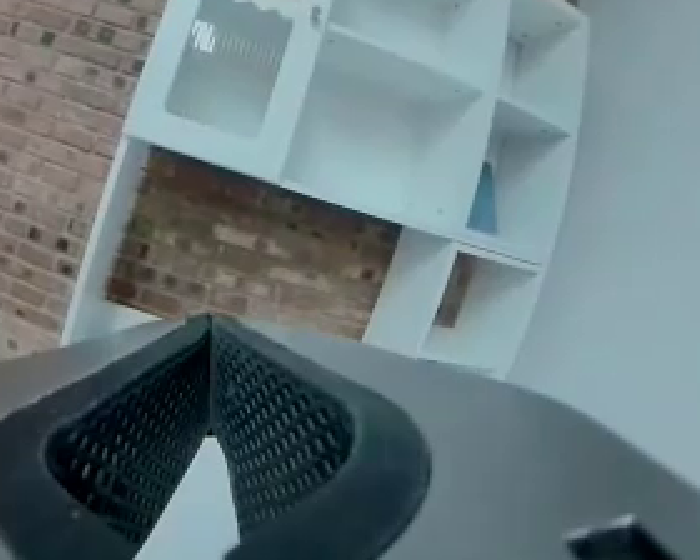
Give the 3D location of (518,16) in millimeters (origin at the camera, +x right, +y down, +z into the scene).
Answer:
(523, -663, 901)

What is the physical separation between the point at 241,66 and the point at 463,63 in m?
0.59

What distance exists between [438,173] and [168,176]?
68.0 cm

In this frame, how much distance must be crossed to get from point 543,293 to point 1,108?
1.73 metres

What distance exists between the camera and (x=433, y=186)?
3.041ft

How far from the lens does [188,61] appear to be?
0.54 meters

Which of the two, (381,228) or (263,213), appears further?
(381,228)

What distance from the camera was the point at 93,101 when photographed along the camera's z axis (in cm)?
73.7

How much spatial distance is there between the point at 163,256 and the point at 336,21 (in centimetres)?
78.4

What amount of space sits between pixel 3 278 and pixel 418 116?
4.141 ft

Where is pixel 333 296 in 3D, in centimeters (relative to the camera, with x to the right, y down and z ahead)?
(-4.6, 4.7, 114.9)

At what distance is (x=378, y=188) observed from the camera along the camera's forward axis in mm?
1019

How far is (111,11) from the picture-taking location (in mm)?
668

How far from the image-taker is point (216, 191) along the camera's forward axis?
0.93 metres

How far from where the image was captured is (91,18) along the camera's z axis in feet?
2.14

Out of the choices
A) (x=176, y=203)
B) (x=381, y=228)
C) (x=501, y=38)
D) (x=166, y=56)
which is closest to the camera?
(x=166, y=56)

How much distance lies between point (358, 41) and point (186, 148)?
0.41 metres

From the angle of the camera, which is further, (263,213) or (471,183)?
(263,213)

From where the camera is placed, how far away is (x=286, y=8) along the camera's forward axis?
568 mm

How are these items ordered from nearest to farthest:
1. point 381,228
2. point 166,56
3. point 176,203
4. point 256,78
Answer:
point 166,56
point 256,78
point 176,203
point 381,228

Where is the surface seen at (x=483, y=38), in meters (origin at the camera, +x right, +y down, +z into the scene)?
(0.360, -0.536, 0.811)

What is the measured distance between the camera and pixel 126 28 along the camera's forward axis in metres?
0.70

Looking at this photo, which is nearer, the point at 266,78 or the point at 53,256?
the point at 266,78
